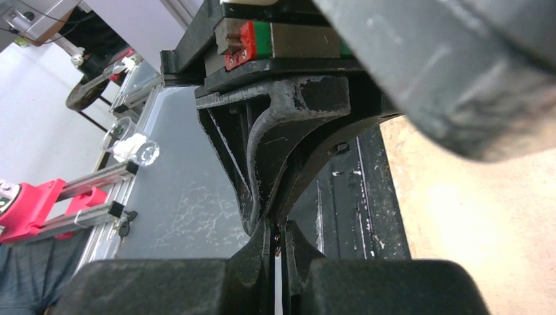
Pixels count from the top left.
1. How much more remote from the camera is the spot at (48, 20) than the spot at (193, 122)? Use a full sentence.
Behind the spot at (193, 122), at a greater camera distance, sits the spot at (48, 20), by 189 mm.
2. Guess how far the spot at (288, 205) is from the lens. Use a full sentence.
The depth of the spot at (288, 205) is 141 mm.
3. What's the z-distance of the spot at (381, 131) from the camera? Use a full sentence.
The spot at (381, 131) has a depth from the camera of 409 mm.
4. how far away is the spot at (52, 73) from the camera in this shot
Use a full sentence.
From the lens, the spot at (52, 73) is about 2314 mm away.
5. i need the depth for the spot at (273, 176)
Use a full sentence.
From the lens, the spot at (273, 176) is about 121 mm away.
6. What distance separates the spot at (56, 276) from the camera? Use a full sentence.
Relative to the camera, the spot at (56, 276) sits at a depth of 742 mm.
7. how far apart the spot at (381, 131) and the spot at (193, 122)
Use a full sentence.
Measured point to point, the spot at (381, 131) and the spot at (193, 122) are 439 mm apart.
